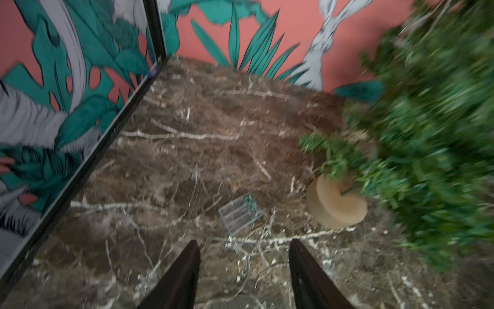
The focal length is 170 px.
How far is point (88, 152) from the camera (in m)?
0.41
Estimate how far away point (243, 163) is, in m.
0.42
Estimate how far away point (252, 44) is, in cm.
57.9
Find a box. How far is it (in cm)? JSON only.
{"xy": [241, 214], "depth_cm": 35.1}
